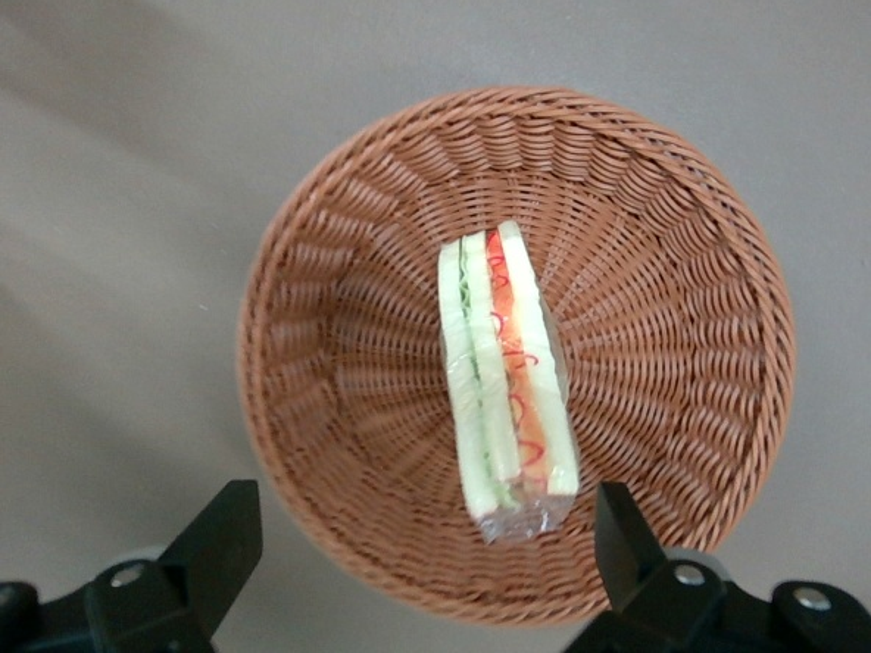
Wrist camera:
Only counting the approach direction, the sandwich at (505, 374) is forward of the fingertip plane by 0.10 m.
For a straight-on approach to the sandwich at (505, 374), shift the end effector 0.03 m to the right and 0.01 m up.
